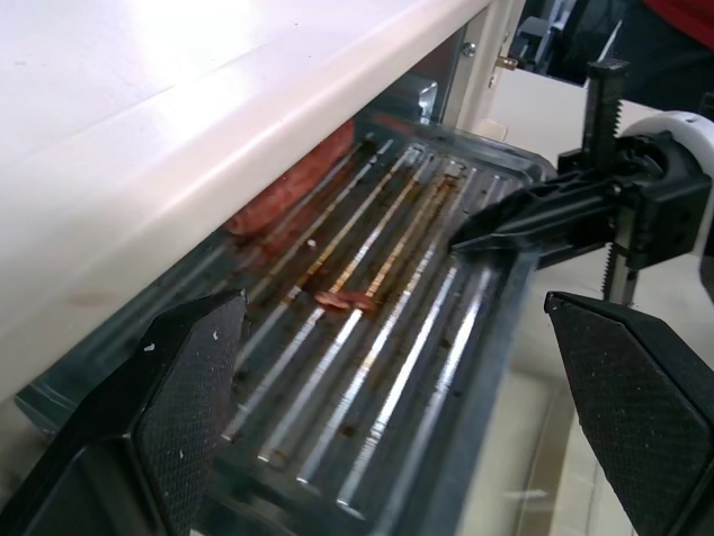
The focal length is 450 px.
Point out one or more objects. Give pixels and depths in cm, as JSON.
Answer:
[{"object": "ribbed silver sausage tray", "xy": [367, 357], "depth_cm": 16.8}]

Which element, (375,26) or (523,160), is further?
(523,160)

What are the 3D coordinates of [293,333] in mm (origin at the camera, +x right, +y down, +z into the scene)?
(-25, 26, 174)

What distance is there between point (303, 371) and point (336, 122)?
0.300ft

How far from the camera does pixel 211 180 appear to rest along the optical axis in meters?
0.079

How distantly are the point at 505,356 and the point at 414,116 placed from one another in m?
0.172

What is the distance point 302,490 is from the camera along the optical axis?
13.3cm

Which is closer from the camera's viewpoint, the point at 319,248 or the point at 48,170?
the point at 48,170

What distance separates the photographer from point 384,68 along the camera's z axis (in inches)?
4.95

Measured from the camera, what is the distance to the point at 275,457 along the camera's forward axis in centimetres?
13.9

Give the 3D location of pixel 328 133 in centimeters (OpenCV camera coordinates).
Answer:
(-0.7, -3.4, 11.2)

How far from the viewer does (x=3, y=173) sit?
0.070 metres

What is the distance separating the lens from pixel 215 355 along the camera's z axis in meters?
0.083

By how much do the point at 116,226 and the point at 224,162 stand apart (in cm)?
2.3

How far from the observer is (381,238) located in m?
0.210

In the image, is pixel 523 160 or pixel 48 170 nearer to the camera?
pixel 48 170

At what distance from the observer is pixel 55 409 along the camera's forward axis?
12.4 centimetres

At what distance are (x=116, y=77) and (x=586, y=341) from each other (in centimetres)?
11.1
